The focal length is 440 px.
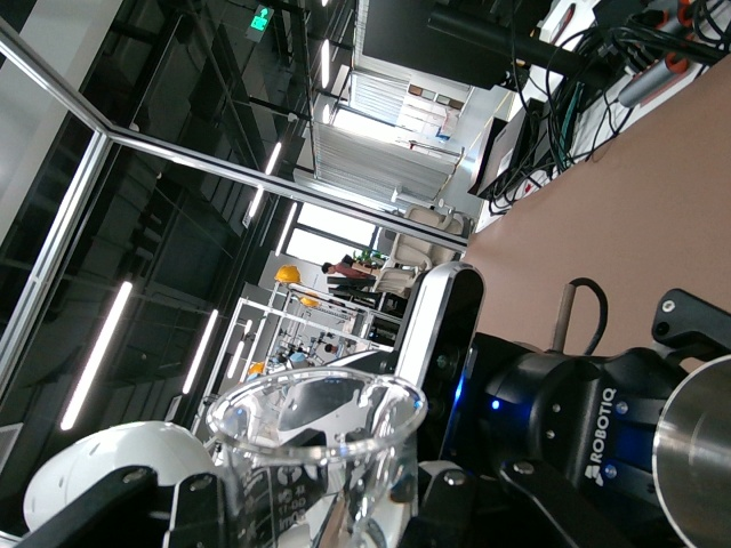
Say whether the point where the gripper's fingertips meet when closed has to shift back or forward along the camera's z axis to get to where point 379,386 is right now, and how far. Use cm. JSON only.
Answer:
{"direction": "back", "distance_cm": 3.2}

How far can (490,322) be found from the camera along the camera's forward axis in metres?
0.922

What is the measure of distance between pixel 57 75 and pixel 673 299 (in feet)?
4.173

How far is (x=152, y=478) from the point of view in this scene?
100mm

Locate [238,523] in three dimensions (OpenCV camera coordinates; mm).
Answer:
(-27, 52, 91)

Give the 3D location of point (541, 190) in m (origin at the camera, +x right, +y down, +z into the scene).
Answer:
(0.349, -0.173, 0.886)

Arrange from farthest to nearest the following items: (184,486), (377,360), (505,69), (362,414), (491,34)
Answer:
(505,69) → (491,34) → (377,360) → (362,414) → (184,486)

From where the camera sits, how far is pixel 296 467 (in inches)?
3.65

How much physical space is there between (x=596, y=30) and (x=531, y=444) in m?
0.792

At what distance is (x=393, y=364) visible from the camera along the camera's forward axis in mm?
239

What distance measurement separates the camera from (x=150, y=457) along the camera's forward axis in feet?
1.309

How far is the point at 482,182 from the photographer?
1237 millimetres

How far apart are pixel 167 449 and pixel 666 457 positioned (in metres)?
0.411

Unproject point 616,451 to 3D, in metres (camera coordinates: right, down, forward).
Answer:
(0.096, 0.068, 0.169)

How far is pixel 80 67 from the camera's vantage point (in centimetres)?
241.4

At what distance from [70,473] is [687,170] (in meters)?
0.677

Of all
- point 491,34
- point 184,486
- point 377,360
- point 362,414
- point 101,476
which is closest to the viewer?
point 184,486

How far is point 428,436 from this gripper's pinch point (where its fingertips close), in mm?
62

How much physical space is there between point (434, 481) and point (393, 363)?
0.134m

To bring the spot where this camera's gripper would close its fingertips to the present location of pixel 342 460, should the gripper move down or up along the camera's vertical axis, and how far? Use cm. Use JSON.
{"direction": "up", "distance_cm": 2.0}

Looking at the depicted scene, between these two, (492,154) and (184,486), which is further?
(492,154)

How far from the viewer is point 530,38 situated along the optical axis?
0.749m

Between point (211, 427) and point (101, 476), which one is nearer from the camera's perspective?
point (211, 427)

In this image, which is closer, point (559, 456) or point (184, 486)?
point (184, 486)

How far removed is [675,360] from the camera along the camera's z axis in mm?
169

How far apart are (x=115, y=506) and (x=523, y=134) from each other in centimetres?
106.7

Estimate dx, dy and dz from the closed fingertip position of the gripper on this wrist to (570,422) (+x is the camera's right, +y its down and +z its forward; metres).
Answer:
(0.097, 0.003, 0.022)
